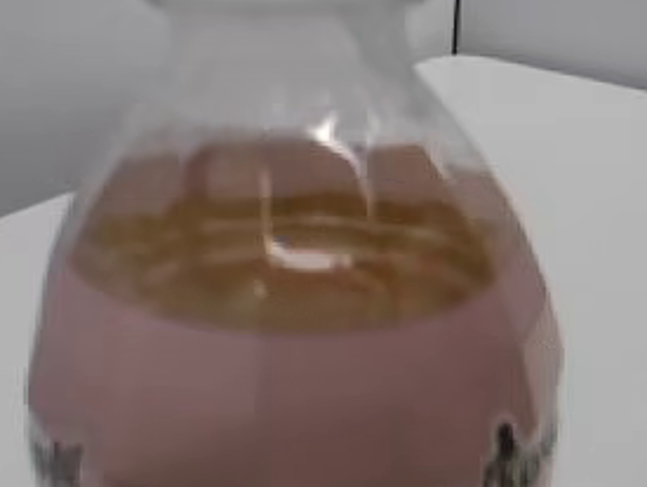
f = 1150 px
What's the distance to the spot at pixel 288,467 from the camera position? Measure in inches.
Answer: 4.3 inches
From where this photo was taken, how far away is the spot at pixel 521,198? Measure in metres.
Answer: 0.579 metres
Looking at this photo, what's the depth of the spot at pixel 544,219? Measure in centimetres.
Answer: 55.4 centimetres
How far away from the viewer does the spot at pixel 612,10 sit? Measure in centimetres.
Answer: 80.4 centimetres
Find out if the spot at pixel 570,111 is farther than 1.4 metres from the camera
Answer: no
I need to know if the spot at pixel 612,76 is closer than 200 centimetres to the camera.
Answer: yes
